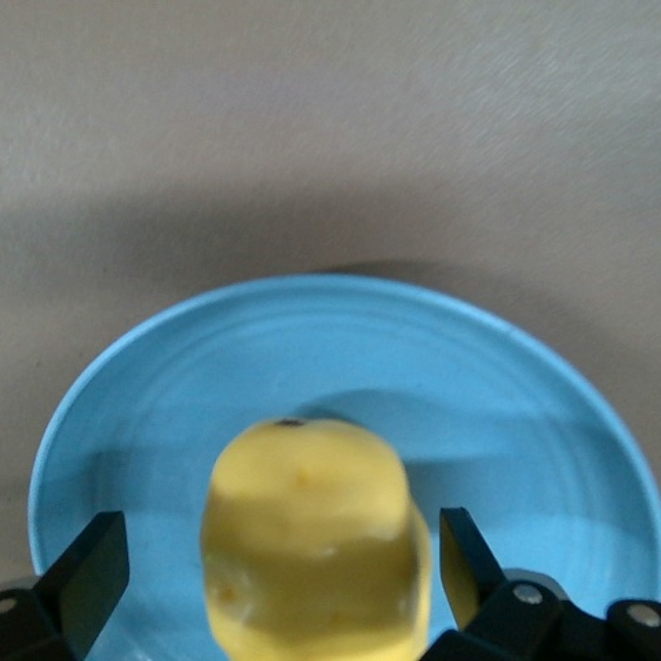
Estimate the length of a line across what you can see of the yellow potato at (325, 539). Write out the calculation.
Real size ≈ 6.4 cm
Endpoints: (201, 539), (428, 539)
Size in pixels = 428 − 201 = 227 px
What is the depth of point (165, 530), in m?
0.186
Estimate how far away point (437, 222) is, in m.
0.154
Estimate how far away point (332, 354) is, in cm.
16.3
